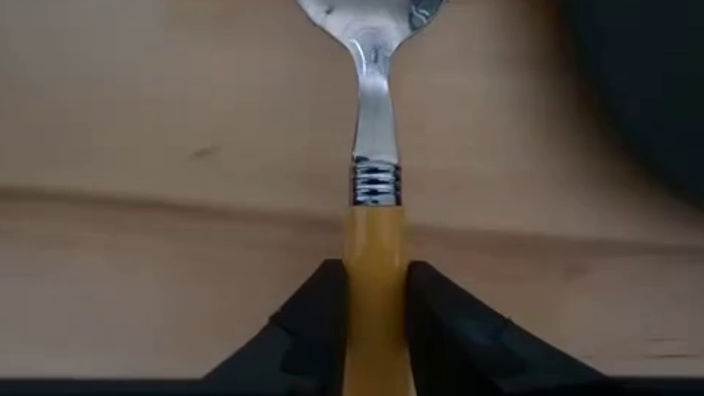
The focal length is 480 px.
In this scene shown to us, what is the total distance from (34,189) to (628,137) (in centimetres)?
15.7

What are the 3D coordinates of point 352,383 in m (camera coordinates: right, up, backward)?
(0.000, -0.037, -0.097)

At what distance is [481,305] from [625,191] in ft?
0.264

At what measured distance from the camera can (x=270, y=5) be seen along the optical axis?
0.443ft

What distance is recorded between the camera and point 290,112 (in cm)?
13.4

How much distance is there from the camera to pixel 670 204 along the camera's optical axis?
0.139m

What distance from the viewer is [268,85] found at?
13.4 centimetres

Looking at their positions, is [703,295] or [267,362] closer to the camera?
[267,362]

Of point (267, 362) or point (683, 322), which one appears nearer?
point (267, 362)

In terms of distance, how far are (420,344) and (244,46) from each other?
0.093m

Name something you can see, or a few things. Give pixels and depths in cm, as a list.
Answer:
- spoon (372, 21): 11.5 cm

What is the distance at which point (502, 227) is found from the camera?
0.136 m

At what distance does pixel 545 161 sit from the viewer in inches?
5.41

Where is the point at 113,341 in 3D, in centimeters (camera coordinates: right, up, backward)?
(-6.5, -3.9, -12.7)

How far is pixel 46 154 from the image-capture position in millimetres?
129

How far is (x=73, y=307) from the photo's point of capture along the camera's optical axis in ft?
0.416
